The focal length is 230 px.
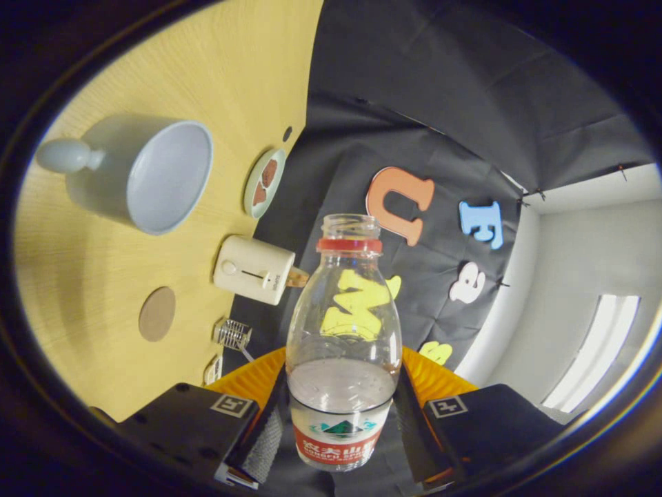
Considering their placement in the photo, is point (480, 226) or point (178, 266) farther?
point (480, 226)

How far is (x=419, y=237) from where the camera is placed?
0.95 metres

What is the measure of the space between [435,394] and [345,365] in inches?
1.73

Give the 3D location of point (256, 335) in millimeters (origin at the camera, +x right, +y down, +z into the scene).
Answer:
(-303, 398, 813)

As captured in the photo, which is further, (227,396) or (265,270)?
(265,270)

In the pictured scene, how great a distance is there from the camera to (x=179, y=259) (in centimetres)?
29.1

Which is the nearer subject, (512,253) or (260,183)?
(260,183)

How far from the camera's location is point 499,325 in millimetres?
1252

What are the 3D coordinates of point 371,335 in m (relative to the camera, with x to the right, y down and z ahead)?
(0.018, 0.044, 0.092)

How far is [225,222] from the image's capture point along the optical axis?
0.44 metres

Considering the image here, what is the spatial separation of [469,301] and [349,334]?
126.9cm

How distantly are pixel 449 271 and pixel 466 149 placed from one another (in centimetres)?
72.5

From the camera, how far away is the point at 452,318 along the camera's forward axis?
3.422ft

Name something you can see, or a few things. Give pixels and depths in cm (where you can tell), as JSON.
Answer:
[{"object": "wire whisk", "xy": [232, 334]}, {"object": "cream toaster", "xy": [253, 269], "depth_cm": 43.0}, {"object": "pale blue cup", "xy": [146, 172]}, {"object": "small plate", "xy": [264, 183], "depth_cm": 56.8}, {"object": "wooden table", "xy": [101, 331]}, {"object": "round brown coaster", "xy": [157, 314], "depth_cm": 23.4}]

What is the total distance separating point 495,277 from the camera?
1.10m

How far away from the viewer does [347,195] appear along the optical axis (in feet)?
2.76

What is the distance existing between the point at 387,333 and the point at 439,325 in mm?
1159

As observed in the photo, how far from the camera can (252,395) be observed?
0.240 feet
